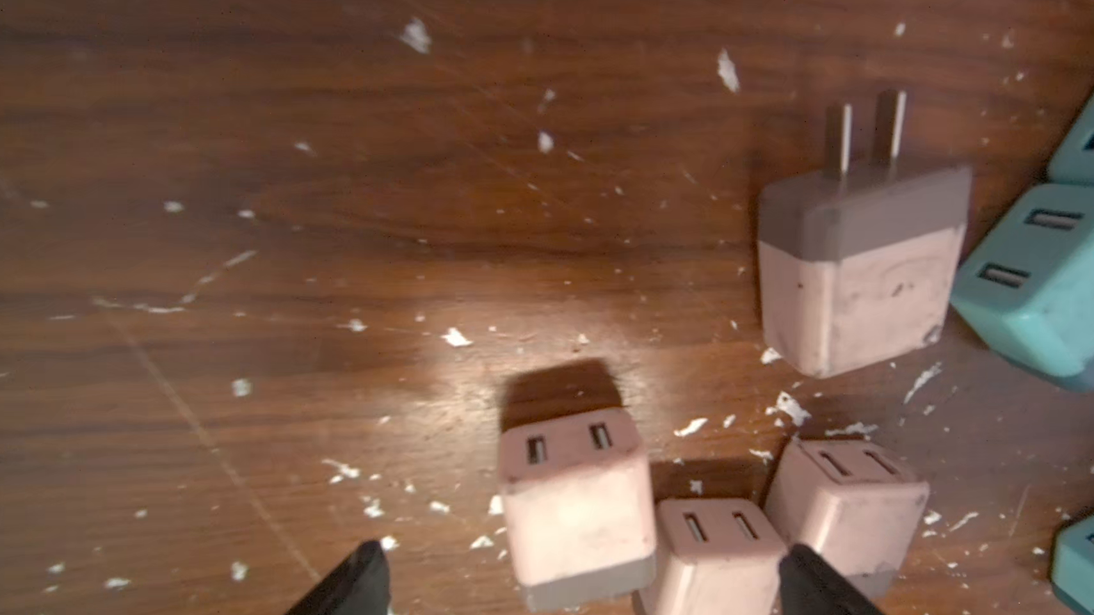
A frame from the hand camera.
The width of the beige-pink cube-shaped plug located at (571, 465) is 1.6 inches.
